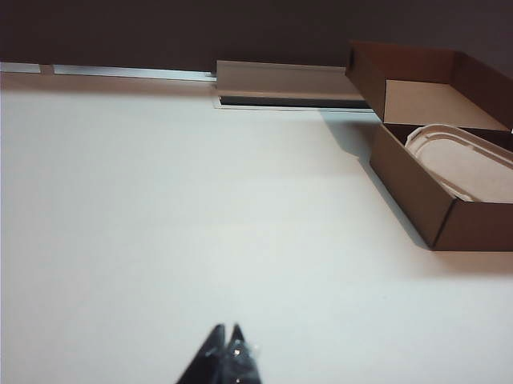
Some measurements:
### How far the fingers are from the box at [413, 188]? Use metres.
I'd put it at 0.369 metres.

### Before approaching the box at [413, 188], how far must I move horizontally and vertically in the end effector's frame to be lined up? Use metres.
It's 0.177 metres to the right and 0.117 metres down.

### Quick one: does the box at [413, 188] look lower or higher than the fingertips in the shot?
The box at [413, 188] is higher in the shot.

